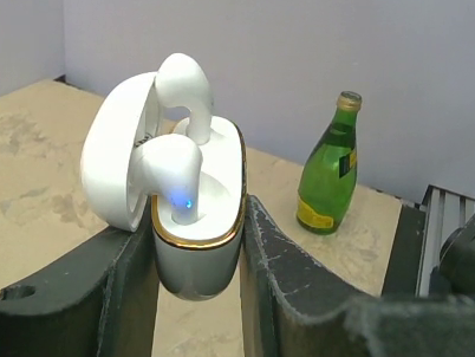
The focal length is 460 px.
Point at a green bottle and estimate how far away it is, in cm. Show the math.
Pixel: (330, 173)
Edge pixels: (315, 232), (350, 92)
Span in the image = √((350 - 315)² + (232 - 92)²) = 144 px
True span ≈ 18.5 cm
Depth = focal length × true span / span in the image = 460 × 18.5 / 144 = 59.1 cm
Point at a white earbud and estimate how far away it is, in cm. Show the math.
Pixel: (183, 86)
Edge pixels: (163, 63), (211, 122)
Span in the image = √((211 - 163)² + (122 - 63)²) = 76 px
True span ≈ 2.2 cm
Depth = focal length × true span / span in the image = 460 × 2.2 / 76 = 13.3 cm
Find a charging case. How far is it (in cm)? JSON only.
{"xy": [196, 253], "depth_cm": 10.3}
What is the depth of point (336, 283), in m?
0.08
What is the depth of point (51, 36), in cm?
90.2
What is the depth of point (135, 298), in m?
0.09
